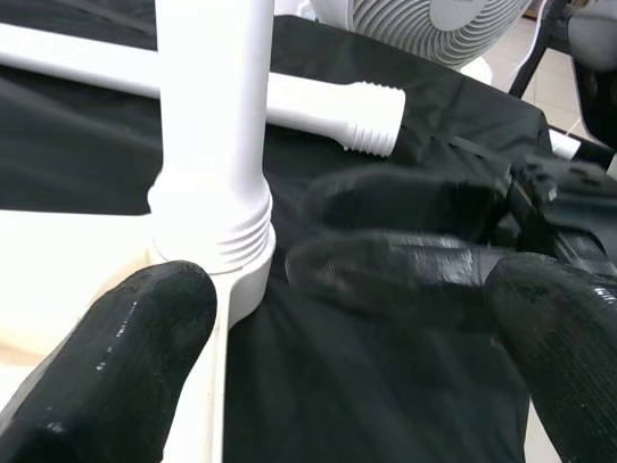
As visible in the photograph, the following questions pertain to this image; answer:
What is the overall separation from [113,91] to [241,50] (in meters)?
0.223

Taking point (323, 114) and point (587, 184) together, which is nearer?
point (587, 184)

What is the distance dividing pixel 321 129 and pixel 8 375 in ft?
0.786

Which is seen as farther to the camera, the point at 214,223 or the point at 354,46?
the point at 354,46

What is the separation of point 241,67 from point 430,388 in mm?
170

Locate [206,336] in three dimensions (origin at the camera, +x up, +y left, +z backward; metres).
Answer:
(-0.022, 0.021, -0.097)

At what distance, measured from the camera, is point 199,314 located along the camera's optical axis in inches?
3.62

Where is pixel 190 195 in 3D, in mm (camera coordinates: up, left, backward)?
(14, 45, -179)

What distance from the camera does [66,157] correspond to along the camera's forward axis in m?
0.288

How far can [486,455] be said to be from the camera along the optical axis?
0.668 ft

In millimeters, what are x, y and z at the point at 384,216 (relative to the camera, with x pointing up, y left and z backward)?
(6, -29, -179)

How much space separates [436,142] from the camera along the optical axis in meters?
0.406

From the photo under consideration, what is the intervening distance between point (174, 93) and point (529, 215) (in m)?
0.122

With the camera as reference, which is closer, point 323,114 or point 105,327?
point 105,327

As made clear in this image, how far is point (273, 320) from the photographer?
243 mm

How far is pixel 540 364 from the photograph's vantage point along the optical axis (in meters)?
0.081

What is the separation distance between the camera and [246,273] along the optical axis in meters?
0.197

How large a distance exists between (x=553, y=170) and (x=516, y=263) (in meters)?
0.067

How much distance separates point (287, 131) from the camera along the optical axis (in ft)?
1.154

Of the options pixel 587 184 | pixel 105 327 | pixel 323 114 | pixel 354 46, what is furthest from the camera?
pixel 354 46

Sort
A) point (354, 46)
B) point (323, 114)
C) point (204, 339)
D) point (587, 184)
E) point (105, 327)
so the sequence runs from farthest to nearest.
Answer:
1. point (354, 46)
2. point (323, 114)
3. point (587, 184)
4. point (204, 339)
5. point (105, 327)

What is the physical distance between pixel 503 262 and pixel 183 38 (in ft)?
0.383

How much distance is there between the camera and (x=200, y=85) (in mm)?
156
